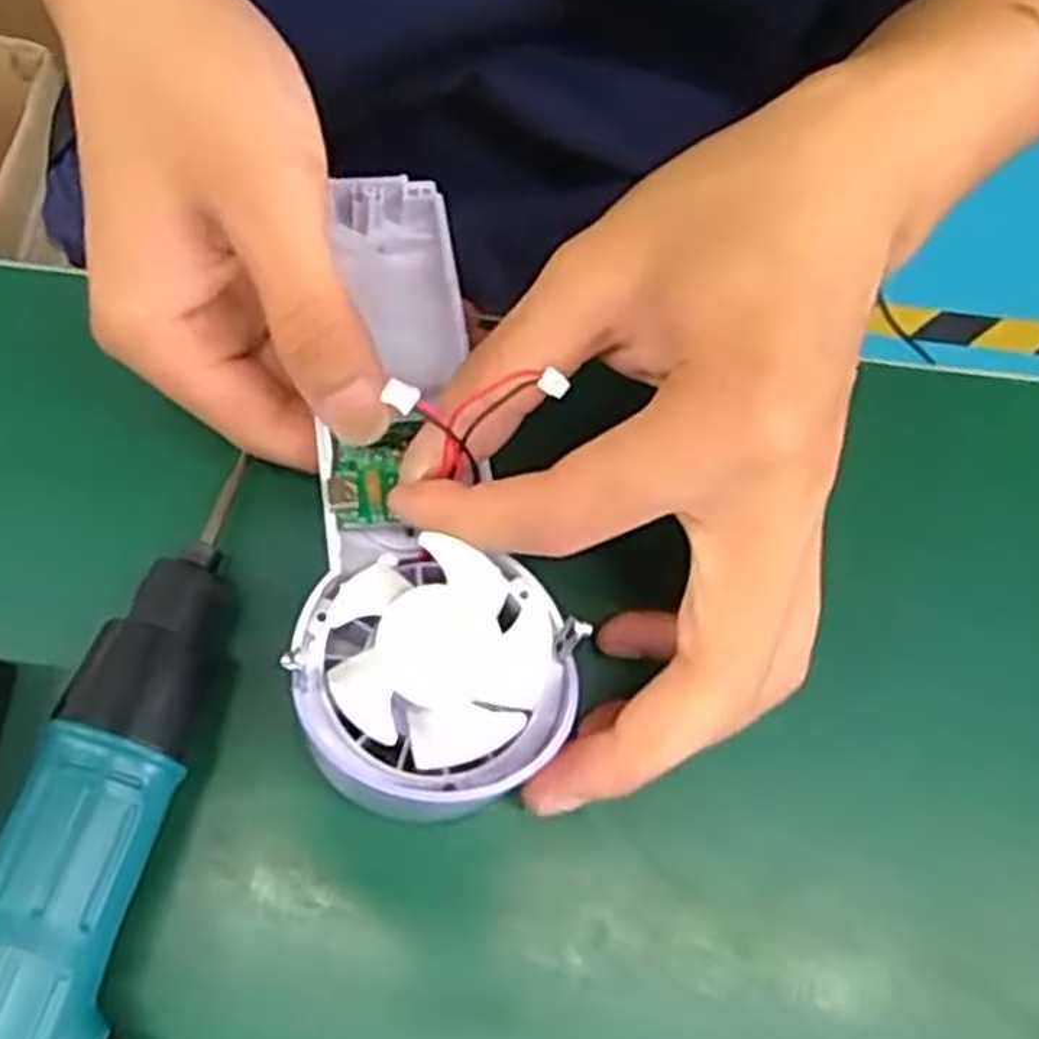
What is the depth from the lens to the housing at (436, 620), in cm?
24.7
